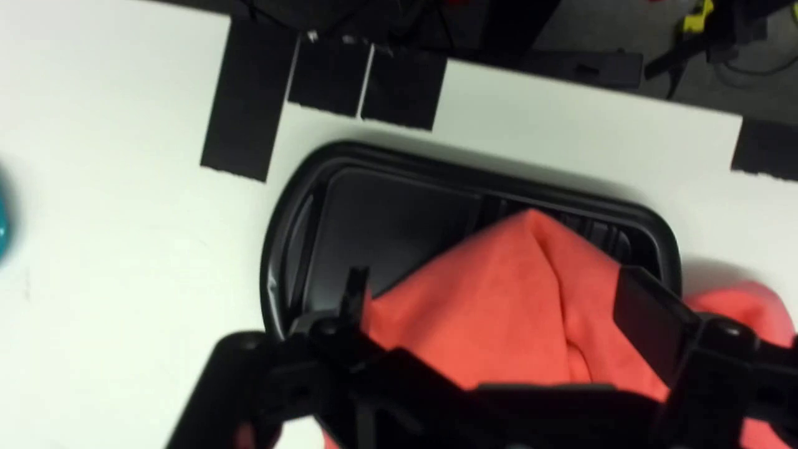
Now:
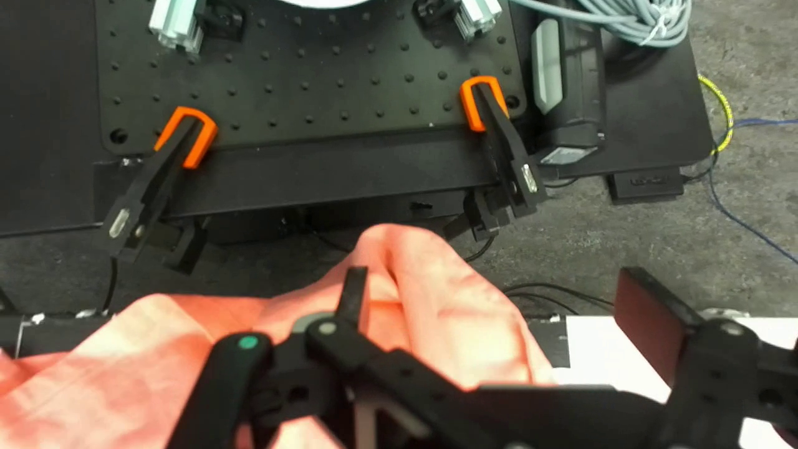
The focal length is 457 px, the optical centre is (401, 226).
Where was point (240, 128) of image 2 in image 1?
out of view
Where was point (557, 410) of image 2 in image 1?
on the gripper
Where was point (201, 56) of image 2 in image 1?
out of view
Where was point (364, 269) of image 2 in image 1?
moved
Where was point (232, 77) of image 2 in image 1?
out of view
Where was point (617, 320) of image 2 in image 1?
moved
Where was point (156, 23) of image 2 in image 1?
out of view
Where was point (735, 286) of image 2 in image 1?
out of view
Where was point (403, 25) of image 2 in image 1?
out of view
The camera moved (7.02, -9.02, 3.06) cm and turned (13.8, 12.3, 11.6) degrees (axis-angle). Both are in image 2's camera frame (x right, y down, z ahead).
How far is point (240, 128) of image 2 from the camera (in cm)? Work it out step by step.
Same point in image 1: out of view, so can't triangulate
Depth ≈ 31.4 cm
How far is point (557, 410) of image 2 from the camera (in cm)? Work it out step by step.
Same point in image 1: it moves with the camera, so can't triangulate
Depth ≈ 8.9 cm
